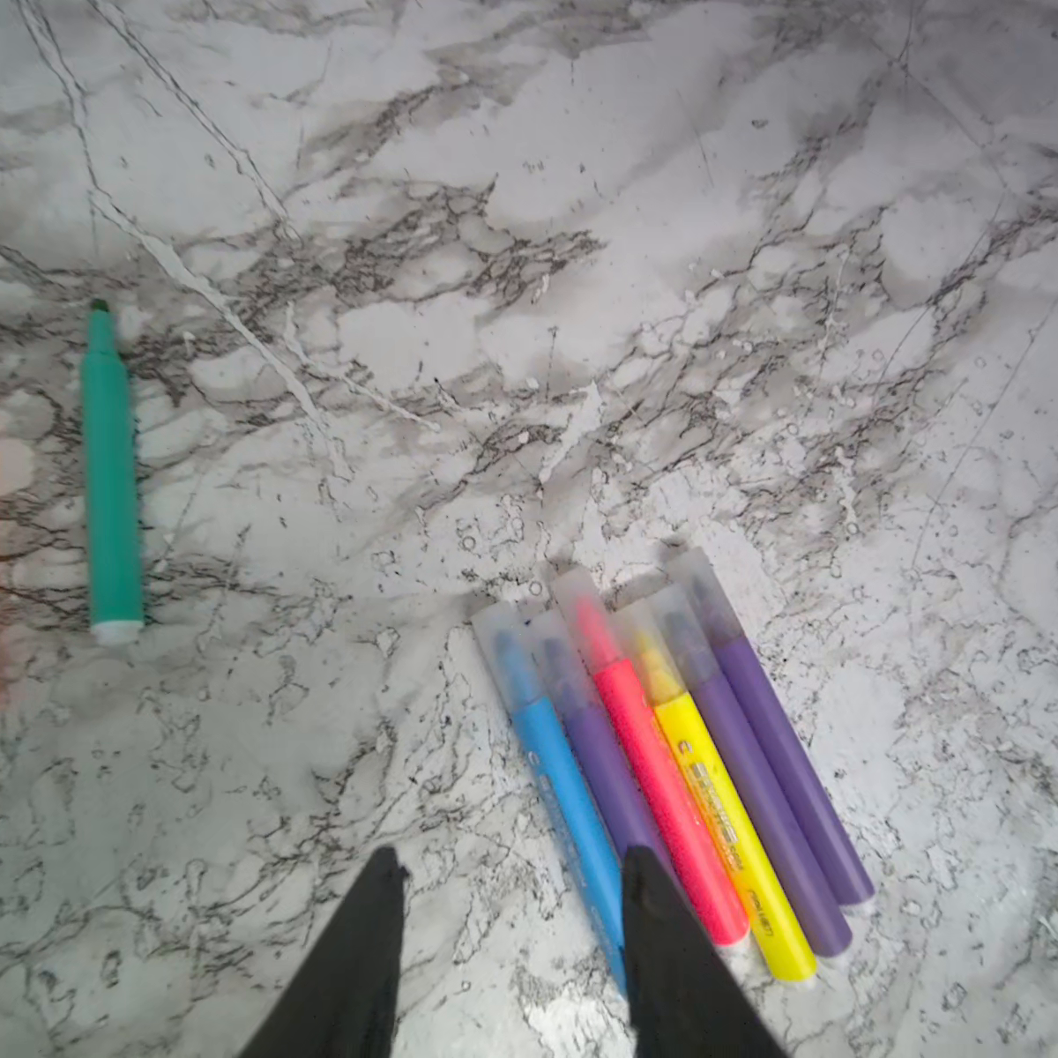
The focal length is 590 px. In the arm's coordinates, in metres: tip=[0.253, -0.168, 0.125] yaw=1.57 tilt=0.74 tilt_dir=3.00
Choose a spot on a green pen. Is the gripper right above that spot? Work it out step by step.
Green pen: at (107, 398)
Where the gripper would land: (464, 784)
Error right in the picture: about -0.131 m
Error up in the picture: about 0.125 m
Picture right, in the arm's axes = (cos(yaw), sin(yaw)) = (cos(1.57), sin(1.57)) = (0.001, 1.000)
Picture up, in the arm's axes = (-sin(yaw), cos(yaw)) = (-1.000, 0.001)
Move = error right * picture right + error up * picture up = -0.131 * (0.001, 1.000) + 0.125 * (-1.000, 0.001) = (-0.125, -0.131) m
Target = tip + move = (0.253, -0.168) + (-0.125, -0.131) = (0.128, -0.299) m
Distance to move = sqrt((-0.125)^2 + (-0.131)^2) = 0.181 m
Lined up (within 0.02 m)? 0.181 >= 0.02, so no
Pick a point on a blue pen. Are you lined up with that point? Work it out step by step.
Blue pen: at (500, 633)
Where the gripper would land: (464, 784)
Error right in the picture: about 0.012 m
Error up in the picture: about 0.049 m
Picture right, in the arm's axes = (cos(yaw), sin(yaw)) = (cos(1.57), sin(1.57)) = (0.001, 1.000)
Picture up, in the arm's axes = (-sin(yaw), cos(yaw)) = (-1.000, 0.001)
Move = error right * picture right + error up * picture up = 0.012 * (0.001, 1.000) + 0.049 * (-1.000, 0.001) = (-0.049, 0.012) m
Target = tip + move = (0.253, -0.168) + (-0.049, 0.012) = (0.204, -0.156) m
Distance to move = sqrt((-0.049)^2 + 0.012^2) = 0.050 m
Lined up (within 0.02 m)? 0.050 >= 0.02, so no
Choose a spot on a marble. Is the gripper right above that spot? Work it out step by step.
Marble: at (859, 295)
Where the gripper would land: (464, 784)
Error right in the picture: about 0.183 m
Error up in the picture: about 0.200 m
Picture right, in the arm's axes = (cos(yaw), sin(yaw)) = (cos(1.57), sin(1.57)) = (0.001, 1.000)
Picture up, in the arm's axes = (-sin(yaw), cos(yaw)) = (-1.000, 0.001)
Move = error right * picture right + error up * picture up = 0.183 * (0.001, 1.000) + 0.200 * (-1.000, 0.001) = (-0.200, 0.183) m
Target = tip + move = (0.253, -0.168) + (-0.200, 0.183) = (0.053, 0.015) m
Distance to move = sqrt((-0.200)^2 + 0.183^2) = 0.271 m
Lined up (within 0.02 m)? 0.271 >= 0.02, so no
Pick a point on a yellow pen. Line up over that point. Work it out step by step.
Yellow pen: at (777, 931)
Where the gripper would land: (464, 784)
Error right in the picture: about 0.105 m
Error up in the picture: about -0.044 m
Picture right, in the arm's axes = (cos(yaw), sin(yaw)) = (cos(1.57), sin(1.57)) = (0.001, 1.000)
Picture up, in the arm's axes = (-sin(yaw), cos(yaw)) = (-1.000, 0.001)
Move = error right * picture right + error up * picture up = 0.105 * (0.001, 1.000) + (-0.044) * (-1.000, 0.001) = (0.044, 0.105) m
Target = tip + move = (0.253, -0.168) + (0.044, 0.105) = (0.297, -0.063) m
Distance to move = sqrt(0.044^2 + 0.105^2) = 0.114 m
Already lined up (within 0.02 m)? 0.114 >= 0.02, so no
